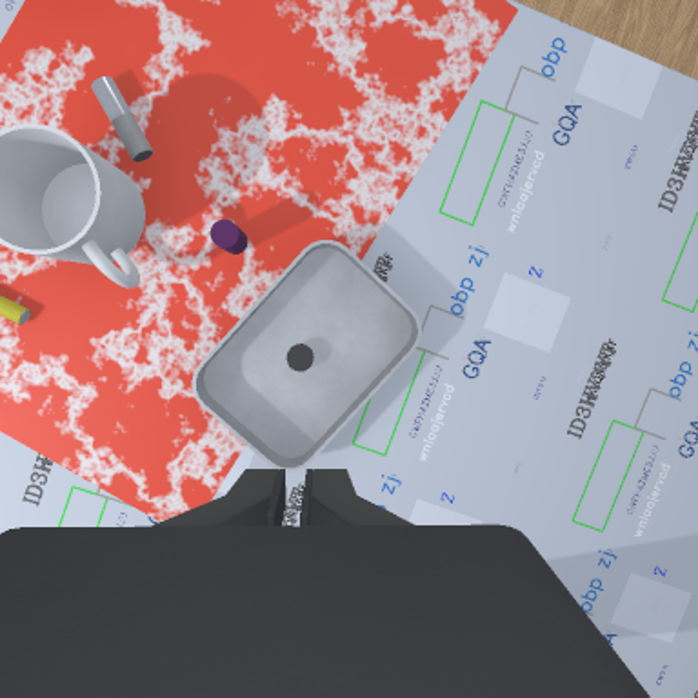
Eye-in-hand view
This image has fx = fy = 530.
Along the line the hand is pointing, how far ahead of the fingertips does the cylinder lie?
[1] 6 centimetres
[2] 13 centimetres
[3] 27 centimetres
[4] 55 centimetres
[3]
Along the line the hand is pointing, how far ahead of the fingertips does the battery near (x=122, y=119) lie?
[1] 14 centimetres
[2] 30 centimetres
[2]
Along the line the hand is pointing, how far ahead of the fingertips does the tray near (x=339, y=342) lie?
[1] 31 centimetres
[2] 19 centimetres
[1]
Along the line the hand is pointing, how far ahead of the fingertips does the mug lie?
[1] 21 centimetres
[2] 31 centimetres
[2]
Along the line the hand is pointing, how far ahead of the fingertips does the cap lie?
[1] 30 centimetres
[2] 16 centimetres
[1]
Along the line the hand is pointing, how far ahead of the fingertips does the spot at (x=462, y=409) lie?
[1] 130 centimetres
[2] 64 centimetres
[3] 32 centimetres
[3]
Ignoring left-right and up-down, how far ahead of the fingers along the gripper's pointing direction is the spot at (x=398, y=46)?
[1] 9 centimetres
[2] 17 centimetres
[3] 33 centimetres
[3]
